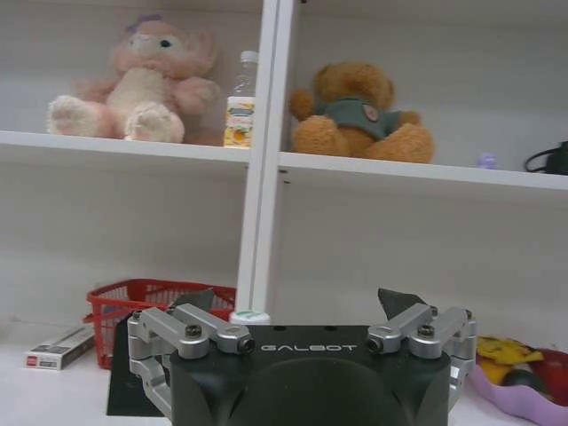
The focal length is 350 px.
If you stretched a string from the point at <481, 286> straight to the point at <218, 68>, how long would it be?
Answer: 26.3in
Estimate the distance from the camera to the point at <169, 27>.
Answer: 23.9in
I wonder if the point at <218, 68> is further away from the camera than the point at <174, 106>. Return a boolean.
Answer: true
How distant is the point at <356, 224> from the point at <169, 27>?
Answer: 19.5in
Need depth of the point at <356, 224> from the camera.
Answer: 26.7in
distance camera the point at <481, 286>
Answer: 26.0in
